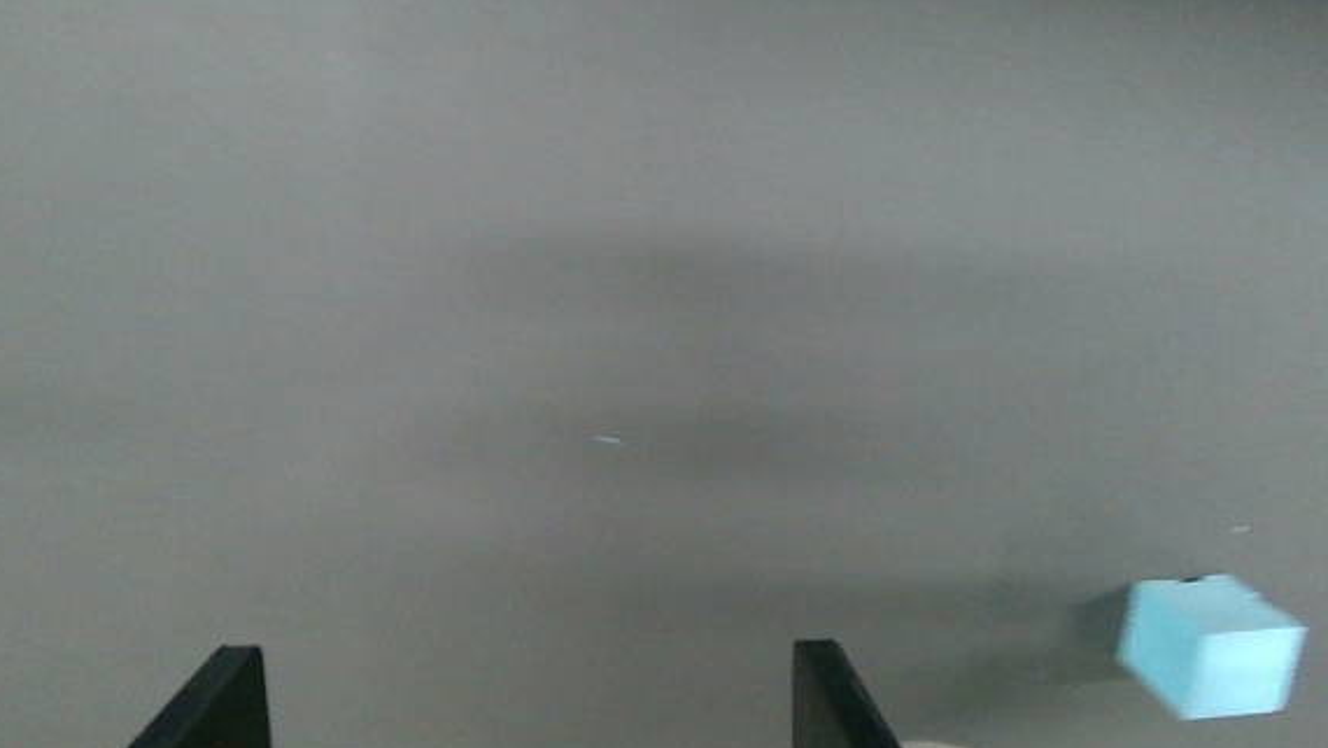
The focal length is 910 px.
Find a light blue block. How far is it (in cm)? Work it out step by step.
Location: (1205, 641)
Edge pixels: (1212, 576), (1212, 716)
Span in pixels = 716 - 576 = 140 px
Physical span: about 8.3 cm
Distance = focal length * physical span / span in pixels = 910 * 8.3 / 140 = 54.0 cm
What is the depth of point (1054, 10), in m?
0.452
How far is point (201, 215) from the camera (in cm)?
43.8
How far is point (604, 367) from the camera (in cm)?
48.3
